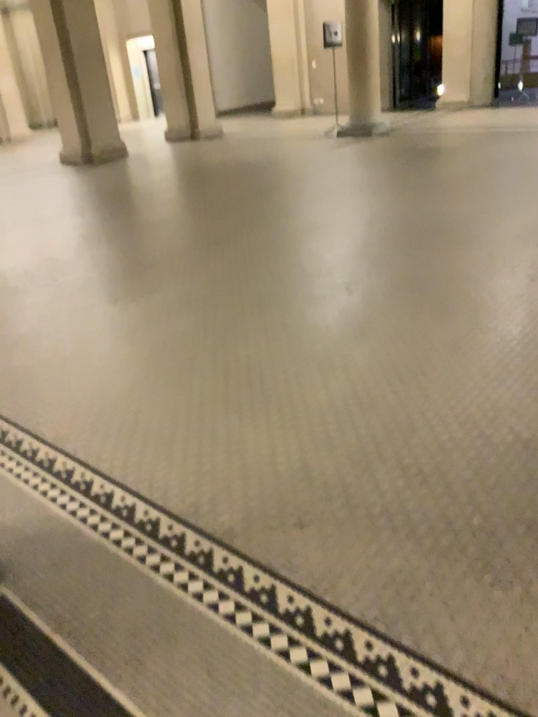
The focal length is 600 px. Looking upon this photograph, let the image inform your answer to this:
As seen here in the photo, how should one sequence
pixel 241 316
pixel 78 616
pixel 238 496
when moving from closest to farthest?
pixel 78 616 < pixel 238 496 < pixel 241 316

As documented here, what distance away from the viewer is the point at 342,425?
2396 mm

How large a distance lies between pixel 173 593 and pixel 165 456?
2.30 ft

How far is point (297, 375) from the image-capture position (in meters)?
2.82

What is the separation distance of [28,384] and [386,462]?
6.11 ft

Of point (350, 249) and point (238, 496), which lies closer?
point (238, 496)

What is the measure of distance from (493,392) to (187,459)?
128 cm

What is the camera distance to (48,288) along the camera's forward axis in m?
4.41

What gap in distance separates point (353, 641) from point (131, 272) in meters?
3.54

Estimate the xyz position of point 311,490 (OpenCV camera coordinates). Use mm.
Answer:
(148, 477, 2057)

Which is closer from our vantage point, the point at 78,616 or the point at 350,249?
the point at 78,616

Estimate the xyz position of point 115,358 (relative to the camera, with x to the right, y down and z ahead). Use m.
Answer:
(-0.81, 0.04, 3.18)

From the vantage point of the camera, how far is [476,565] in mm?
1689

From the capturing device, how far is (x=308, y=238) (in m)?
4.84

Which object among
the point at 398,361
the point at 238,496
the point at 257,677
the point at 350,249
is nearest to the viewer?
the point at 257,677

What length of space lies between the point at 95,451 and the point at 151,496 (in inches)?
16.5

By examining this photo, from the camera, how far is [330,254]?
439 cm

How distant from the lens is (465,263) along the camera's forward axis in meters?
3.97

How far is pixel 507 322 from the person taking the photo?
3.09 metres

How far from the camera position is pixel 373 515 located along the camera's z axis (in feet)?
6.28

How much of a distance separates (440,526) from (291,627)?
57cm

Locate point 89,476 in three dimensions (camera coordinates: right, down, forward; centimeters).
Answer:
(-67, 47, 225)

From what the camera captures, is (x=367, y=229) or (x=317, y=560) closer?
(x=317, y=560)
